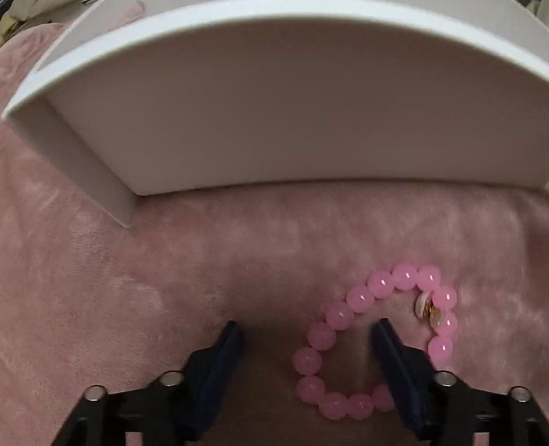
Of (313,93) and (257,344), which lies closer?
(313,93)

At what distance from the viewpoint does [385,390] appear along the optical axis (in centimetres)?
9.3

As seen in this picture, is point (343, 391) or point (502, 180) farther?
point (502, 180)

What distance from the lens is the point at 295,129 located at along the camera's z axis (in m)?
0.10

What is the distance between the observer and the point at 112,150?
0.330ft

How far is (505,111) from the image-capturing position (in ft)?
0.24

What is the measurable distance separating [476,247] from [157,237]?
0.16 m

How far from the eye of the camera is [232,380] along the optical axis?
97 mm

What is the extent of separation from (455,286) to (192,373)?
12.0 centimetres

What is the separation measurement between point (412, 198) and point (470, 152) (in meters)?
0.04

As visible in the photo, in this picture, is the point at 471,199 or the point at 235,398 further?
the point at 471,199

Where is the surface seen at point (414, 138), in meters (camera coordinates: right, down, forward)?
(0.058, -0.037, 0.102)

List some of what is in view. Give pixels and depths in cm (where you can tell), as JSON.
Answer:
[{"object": "white box", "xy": [302, 126], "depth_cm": 9.9}, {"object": "pink rug", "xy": [77, 283], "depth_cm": 11.2}, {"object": "pink bead bracelet", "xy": [373, 342]}]

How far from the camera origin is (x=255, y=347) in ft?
0.34

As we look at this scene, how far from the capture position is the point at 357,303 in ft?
0.36

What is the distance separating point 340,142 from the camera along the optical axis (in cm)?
10.8

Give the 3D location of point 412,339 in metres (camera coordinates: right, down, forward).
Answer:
(0.060, 0.050, 0.102)

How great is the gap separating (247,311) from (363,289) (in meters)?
0.05
